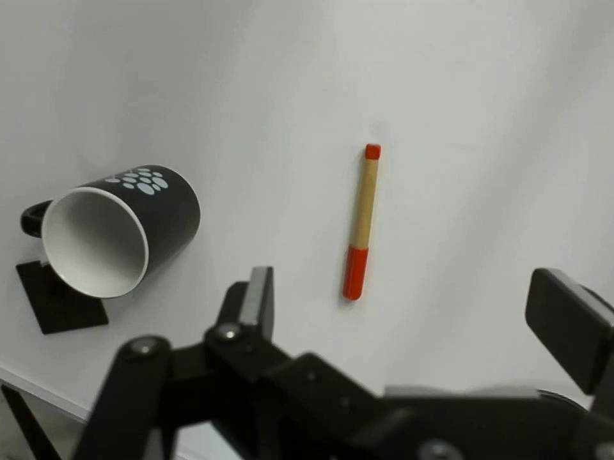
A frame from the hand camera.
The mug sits 0.346 m from the camera.
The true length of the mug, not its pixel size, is 0.125 m.
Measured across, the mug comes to 0.080 m.
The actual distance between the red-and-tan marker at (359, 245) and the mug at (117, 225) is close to 0.192 m.
